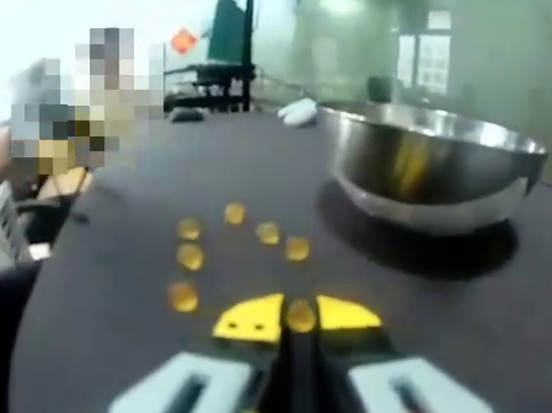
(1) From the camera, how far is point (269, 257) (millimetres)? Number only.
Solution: 170
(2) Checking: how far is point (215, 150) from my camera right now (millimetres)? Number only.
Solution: 395
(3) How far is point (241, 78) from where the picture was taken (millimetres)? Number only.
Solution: 923
